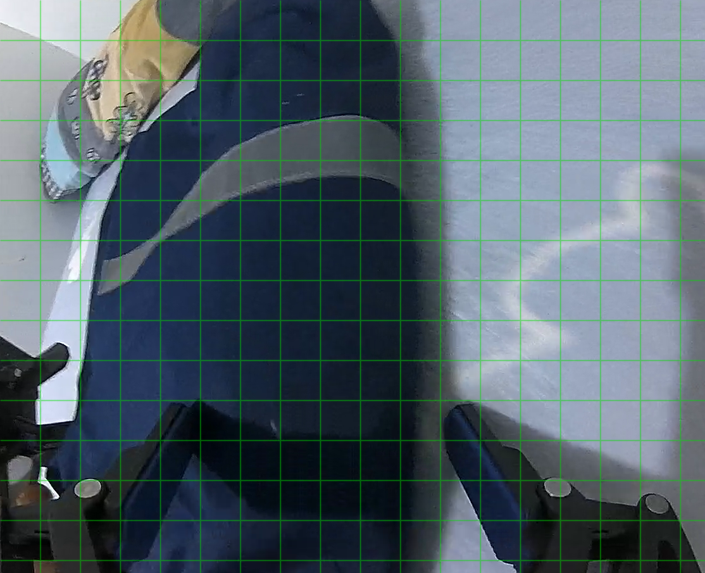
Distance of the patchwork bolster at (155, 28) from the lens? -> 407 millimeters
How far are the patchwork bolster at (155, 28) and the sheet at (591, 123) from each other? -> 556 millimeters
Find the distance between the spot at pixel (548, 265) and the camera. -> 101 millimeters
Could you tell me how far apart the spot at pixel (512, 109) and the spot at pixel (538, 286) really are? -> 68 millimeters
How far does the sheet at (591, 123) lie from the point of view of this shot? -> 102 millimeters
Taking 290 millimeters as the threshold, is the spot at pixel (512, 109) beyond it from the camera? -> No
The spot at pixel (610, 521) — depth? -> 54 millimeters
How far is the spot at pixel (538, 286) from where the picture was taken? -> 100 millimeters
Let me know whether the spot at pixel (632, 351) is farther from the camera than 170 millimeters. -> No
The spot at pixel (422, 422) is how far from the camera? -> 109 millimeters
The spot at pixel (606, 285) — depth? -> 88 millimeters
